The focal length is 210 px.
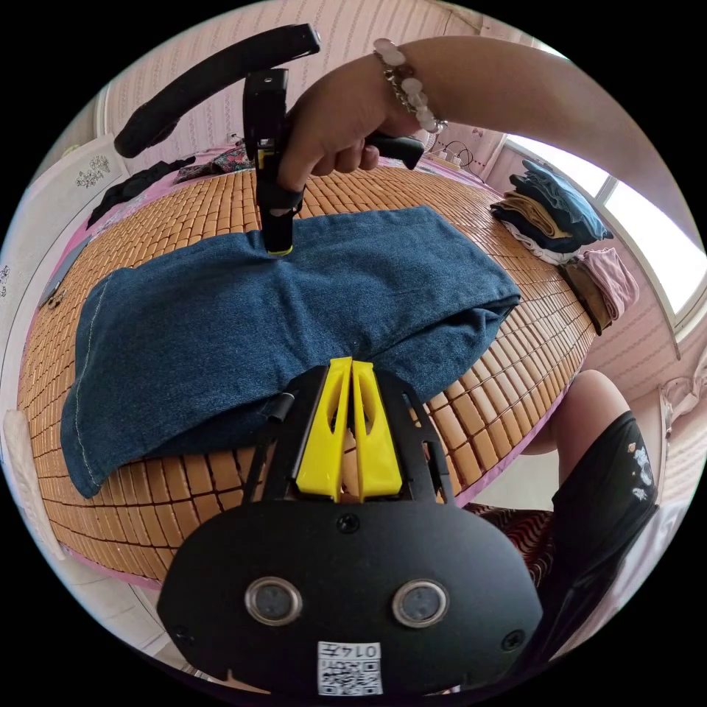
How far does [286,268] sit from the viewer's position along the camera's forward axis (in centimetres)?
20.6

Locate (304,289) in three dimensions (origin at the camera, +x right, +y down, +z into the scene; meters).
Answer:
(-0.052, -0.070, 0.196)

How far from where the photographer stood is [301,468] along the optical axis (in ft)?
0.211

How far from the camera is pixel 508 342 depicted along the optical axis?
24.8cm

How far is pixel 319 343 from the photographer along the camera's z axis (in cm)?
17.6

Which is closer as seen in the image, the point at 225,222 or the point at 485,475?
the point at 485,475

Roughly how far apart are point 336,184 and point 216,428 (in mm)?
567

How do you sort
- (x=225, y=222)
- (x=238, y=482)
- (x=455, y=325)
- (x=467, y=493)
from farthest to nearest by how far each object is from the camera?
(x=225, y=222)
(x=455, y=325)
(x=467, y=493)
(x=238, y=482)

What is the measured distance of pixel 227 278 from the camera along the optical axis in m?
0.186

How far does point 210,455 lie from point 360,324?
0.176 meters

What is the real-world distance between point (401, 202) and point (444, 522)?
562 mm

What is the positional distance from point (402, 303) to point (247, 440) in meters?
0.190

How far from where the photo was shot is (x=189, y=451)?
127 mm

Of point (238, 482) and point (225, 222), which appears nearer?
point (238, 482)

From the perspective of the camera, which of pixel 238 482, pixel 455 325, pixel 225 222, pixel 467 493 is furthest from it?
pixel 225 222

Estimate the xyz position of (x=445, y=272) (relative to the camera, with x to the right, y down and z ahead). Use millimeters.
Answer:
(115, -112, 238)

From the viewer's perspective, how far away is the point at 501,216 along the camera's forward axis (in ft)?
1.646

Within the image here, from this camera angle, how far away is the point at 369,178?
1.507ft

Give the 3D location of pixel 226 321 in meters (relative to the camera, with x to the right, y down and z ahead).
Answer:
(-0.117, -0.035, 0.163)

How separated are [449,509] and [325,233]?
29.8 cm

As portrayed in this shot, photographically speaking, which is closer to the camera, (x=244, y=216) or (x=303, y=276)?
(x=303, y=276)

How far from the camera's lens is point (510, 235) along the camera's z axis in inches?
18.78

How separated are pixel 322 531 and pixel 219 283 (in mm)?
231
